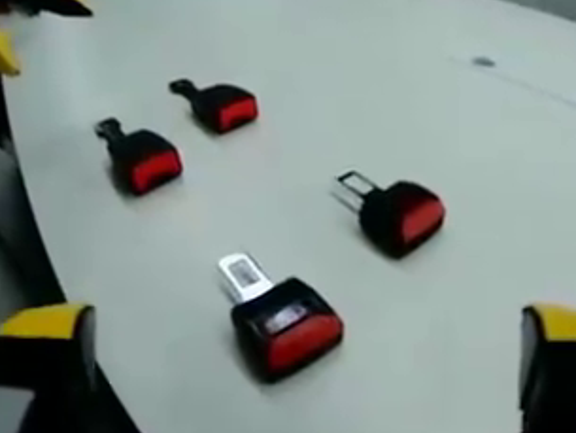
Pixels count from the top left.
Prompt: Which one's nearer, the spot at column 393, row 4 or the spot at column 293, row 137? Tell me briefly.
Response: That's the spot at column 293, row 137.

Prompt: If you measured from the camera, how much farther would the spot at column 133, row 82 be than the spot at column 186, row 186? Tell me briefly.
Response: 172 millimetres behind.

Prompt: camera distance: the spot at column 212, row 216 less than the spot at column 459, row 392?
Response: no

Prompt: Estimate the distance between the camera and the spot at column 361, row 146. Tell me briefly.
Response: 375 millimetres or so.

